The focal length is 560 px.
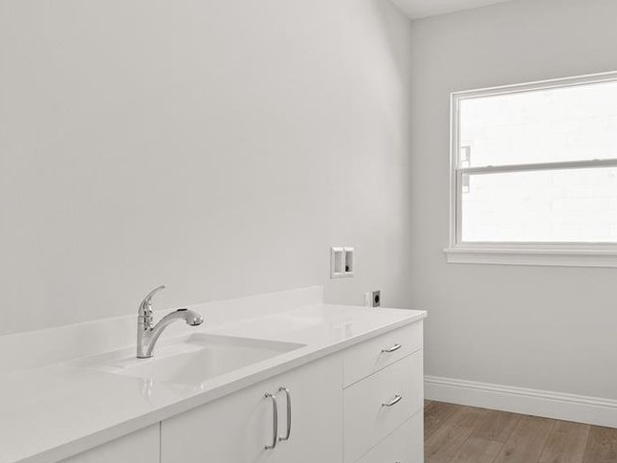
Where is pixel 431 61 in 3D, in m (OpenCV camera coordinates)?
(0.84, -1.15, 3.77)

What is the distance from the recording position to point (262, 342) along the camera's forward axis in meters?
1.69

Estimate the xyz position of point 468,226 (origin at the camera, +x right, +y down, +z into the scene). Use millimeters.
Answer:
(1071, -35, 3689)

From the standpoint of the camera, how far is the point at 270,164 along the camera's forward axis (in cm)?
233

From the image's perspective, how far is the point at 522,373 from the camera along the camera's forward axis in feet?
11.3

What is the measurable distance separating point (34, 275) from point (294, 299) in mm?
1211

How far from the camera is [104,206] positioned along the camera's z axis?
1612 millimetres

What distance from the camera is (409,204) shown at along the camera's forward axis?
3796 mm

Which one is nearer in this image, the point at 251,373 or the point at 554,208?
the point at 251,373

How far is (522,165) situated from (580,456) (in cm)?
172

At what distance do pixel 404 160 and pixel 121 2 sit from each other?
2361 mm

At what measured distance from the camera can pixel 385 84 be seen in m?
3.45

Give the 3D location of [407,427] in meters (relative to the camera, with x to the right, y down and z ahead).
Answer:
(0.40, 0.79, 2.23)

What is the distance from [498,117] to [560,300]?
1.23 m

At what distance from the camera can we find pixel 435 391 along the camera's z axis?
146 inches

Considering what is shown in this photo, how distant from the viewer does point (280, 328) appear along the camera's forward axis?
6.56 feet

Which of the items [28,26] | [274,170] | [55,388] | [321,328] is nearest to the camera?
[55,388]

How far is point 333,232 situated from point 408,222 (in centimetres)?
113

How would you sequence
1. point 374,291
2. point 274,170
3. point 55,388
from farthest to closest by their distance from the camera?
point 374,291 > point 274,170 > point 55,388

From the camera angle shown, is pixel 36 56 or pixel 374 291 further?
pixel 374 291

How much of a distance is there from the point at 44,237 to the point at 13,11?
1.83 feet

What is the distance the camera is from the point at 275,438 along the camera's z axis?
140 centimetres

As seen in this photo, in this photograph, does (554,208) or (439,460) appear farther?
(554,208)
